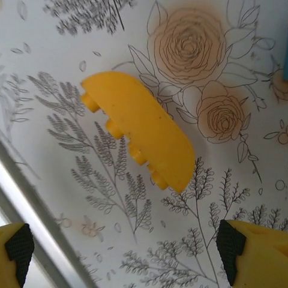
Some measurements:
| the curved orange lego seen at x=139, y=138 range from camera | 99 millimeters |
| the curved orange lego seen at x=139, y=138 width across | 19 millimeters |
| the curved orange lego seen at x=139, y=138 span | 60 millimeters |
